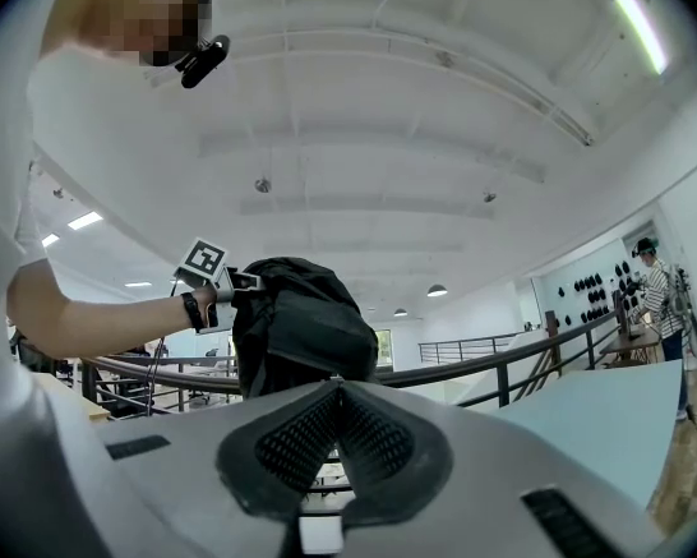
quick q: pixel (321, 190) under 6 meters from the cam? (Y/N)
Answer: Y
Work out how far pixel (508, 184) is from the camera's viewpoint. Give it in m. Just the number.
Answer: 2.793
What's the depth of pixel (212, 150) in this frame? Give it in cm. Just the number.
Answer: 191.6
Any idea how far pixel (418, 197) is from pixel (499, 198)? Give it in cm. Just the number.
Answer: 177.3
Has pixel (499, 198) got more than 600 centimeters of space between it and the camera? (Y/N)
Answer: N
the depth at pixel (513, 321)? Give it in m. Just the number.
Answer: 3.539
